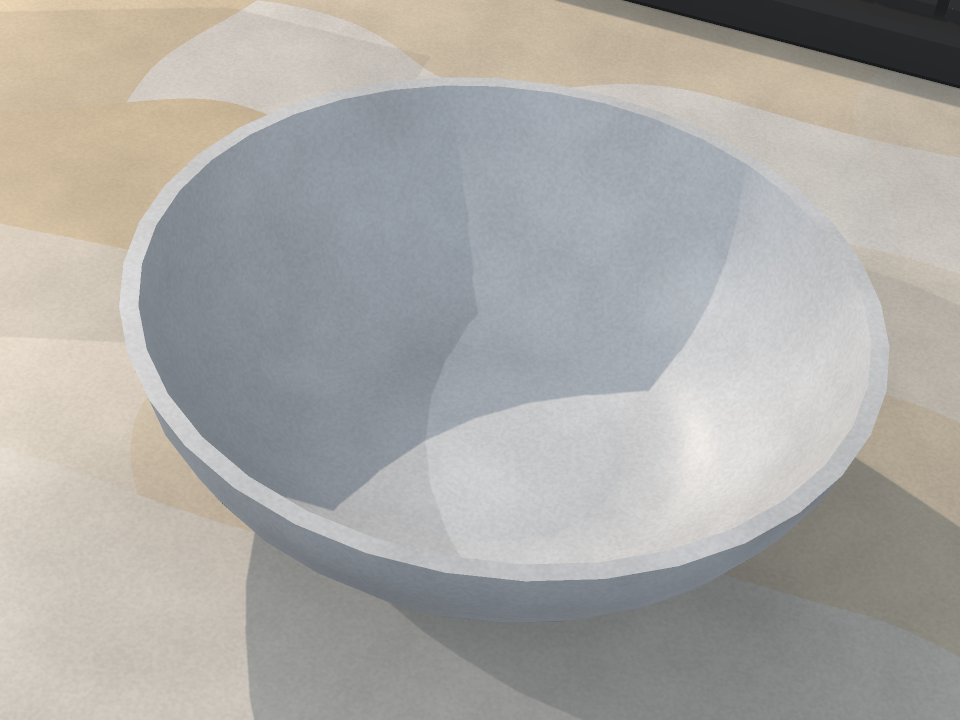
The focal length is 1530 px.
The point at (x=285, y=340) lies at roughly 287 millimetres from the camera.
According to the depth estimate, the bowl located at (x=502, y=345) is 300 millimetres from the camera.
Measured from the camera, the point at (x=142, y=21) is 384 millimetres away.
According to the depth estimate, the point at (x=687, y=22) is 408 millimetres from the camera.
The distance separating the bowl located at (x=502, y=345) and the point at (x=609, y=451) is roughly 33 millimetres.
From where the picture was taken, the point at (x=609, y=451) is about 281 millimetres away.
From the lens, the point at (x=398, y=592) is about 219 millimetres away.
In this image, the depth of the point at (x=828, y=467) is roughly 231 millimetres.
